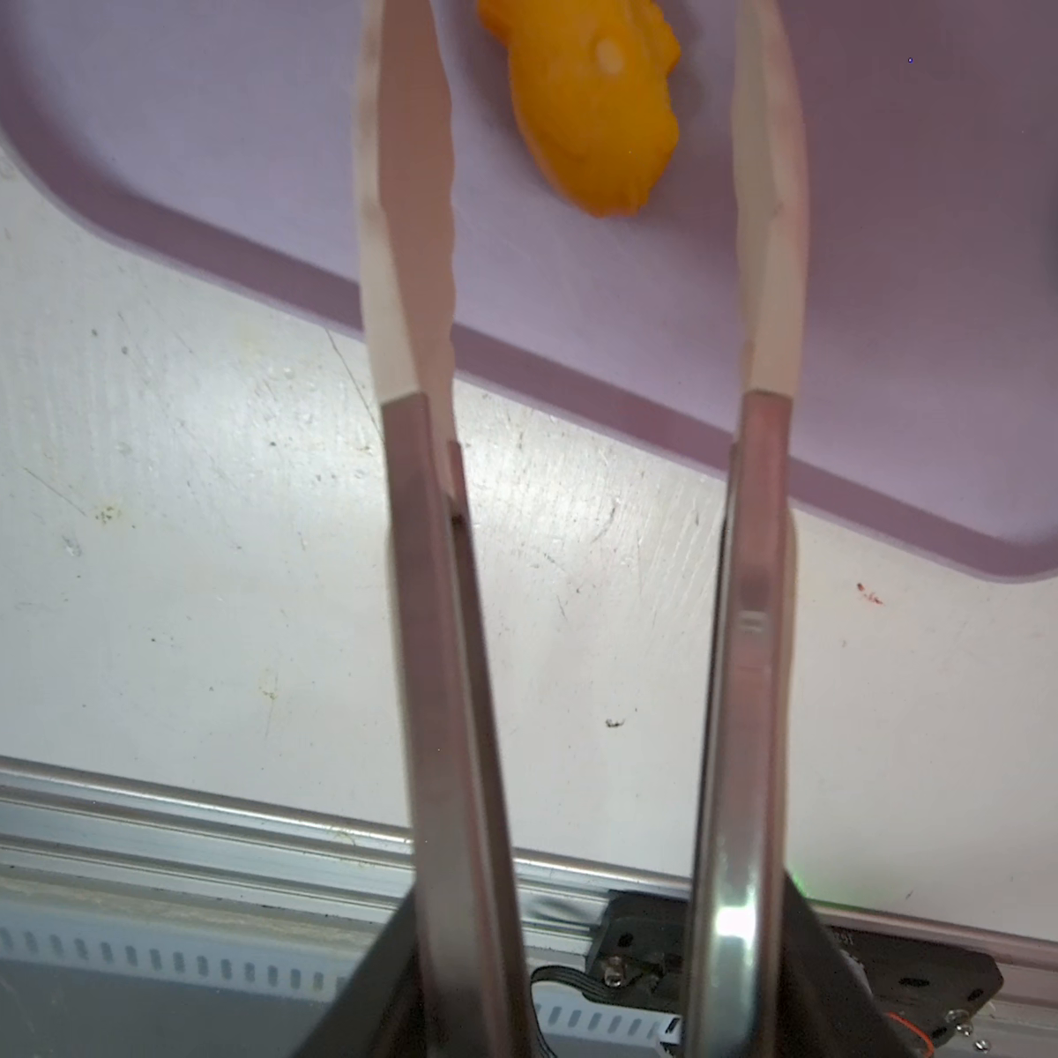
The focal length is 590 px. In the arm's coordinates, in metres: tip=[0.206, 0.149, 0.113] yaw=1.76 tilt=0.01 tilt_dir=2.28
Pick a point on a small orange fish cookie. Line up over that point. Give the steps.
Small orange fish cookie: at (585, 120)
Spot straight below the gripper: (610, 537)
Gap right in the picture ≈ -0.007 m
Gap up in the picture ≈ 0.104 m
Picture right, in the arm's axes = (cos(yaw), sin(yaw)) = (cos(1.76), sin(1.76)) = (-0.188, 0.982)
Picture up, in the arm's axes = (-sin(yaw), cos(yaw)) = (-0.982, -0.188)
Move = gap right · picture right + gap up · picture up = -0.007 · (-0.188, 0.982) + 0.104 · (-0.982, -0.188) = (-0.101, -0.026) m
New position = tip + move = (0.206, 0.149) + (-0.101, -0.026) = (0.105, 0.123) m
Distance to move = √((-0.101)² + (-0.026)²) = 0.104 m
Already lined up (within 0.02 m)? 0.104 ≥ 0.02, so no
